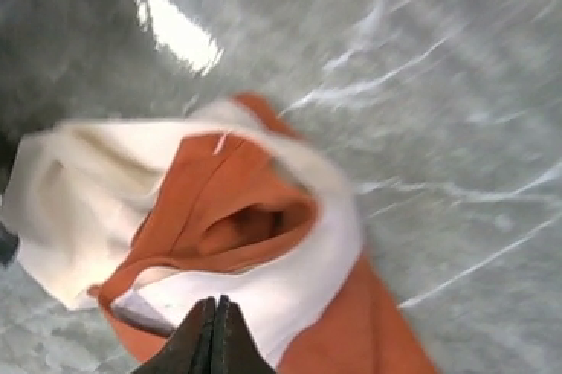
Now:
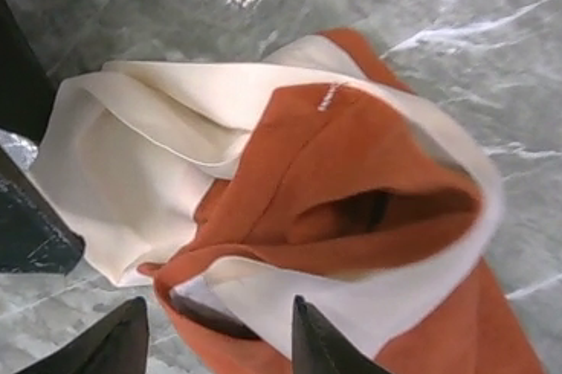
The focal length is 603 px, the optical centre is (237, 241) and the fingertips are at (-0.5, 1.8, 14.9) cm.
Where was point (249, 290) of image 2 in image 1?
[169, 292]
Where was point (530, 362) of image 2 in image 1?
[422, 361]
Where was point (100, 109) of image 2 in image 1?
[52, 161]
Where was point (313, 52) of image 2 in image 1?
[222, 111]
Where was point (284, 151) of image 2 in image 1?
[192, 186]
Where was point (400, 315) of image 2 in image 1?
[293, 313]
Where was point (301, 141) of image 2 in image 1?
[204, 177]
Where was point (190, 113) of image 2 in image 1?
[122, 161]
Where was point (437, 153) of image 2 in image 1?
[293, 177]
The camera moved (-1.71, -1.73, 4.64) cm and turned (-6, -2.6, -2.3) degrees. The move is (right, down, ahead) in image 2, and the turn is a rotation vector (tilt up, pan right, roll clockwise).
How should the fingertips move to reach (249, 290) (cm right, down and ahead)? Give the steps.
Match in image 1: (169, 292)
Lens distortion: small
With the camera's turn undone = (169, 292) rotated by (6, 2.6, 2.3) degrees = (196, 226)
Parallax in y = 226 - 290 = -64 px
Pixels from centre = 226 - 241 = -15 px
Depth = (focal length * move down - pixels from centre * move ahead) / parallax = (603 * (-1.73) - (-15) * 4.64) / (-64) = (-1043.19 - (-69.6)) / (-64) = -973.59 / (-64) = 15.2 cm
Right of the camera = (x - centre x) * depth / focal length = (249 - 237) * 15.2 / 603 = 0.3 cm
Down from the camera = (y - centre y) * depth / focal length = (290 - 241) * 15.2 / 603 = 1.2 cm
Offset = (right, down, depth) - fingertips = (0.3, 1.2, 15.2) - (-0.5, 1.8, 14.9) = (0.8, -0.6, 0.3) cm
Would the fingertips close on that exact spot? maybe
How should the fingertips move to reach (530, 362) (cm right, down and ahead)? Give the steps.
Match in image 1: (422, 361)
Lens distortion: small
With the camera's turn undone = (422, 361) rotated by (6, 2.6, 2.3) degrees = (445, 306)
Parallax in x = 445 - 530 = -85 px
Pixels from centre = 445 - 237 = 208 px
Depth = (focal length * move right - pixels from centre * move ahead) / parallax = (603 * (-1.71) - 208 * 4.64) / (-85) = (-1031.13 - 965.12) / (-85) = -1996.25 / (-85) = 23.5 cm
Right of the camera = (x - centre x) * depth / focal length = (530 - 237) * 23.5 / 603 = 11.4 cm
Down from the camera = (y - centre y) * depth / focal length = (362 - 241) * 23.5 / 603 = 4.7 cm
Offset = (right, down, depth) - fingertips = (11.4, 4.7, 23.5) - (-0.5, 1.8, 14.9) = (11.9, 2.9, 8.6) cm
Would the fingertips close on that exact spot? no
